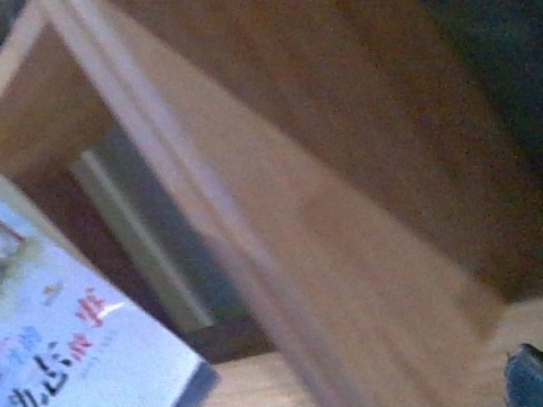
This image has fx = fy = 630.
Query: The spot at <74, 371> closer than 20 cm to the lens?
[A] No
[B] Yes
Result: [A] No
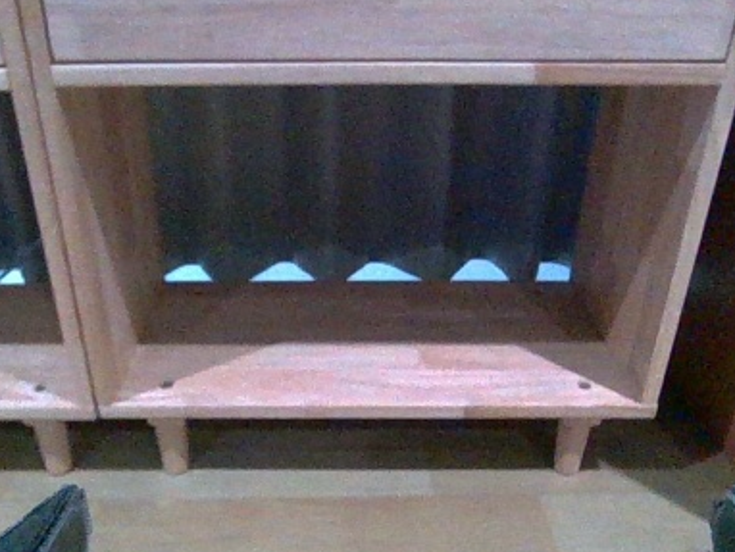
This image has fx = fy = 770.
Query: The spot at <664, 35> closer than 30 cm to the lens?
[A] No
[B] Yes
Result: [A] No
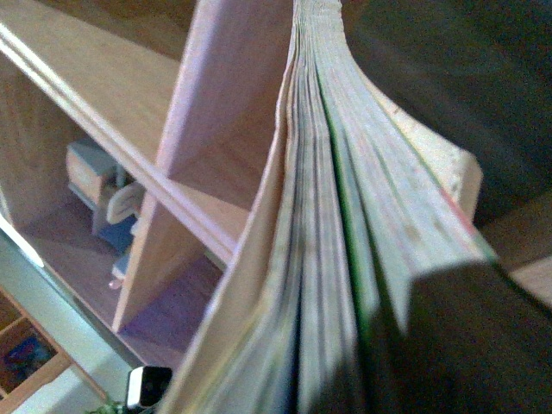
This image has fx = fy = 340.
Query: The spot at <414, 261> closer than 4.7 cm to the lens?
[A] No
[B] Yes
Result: [A] No
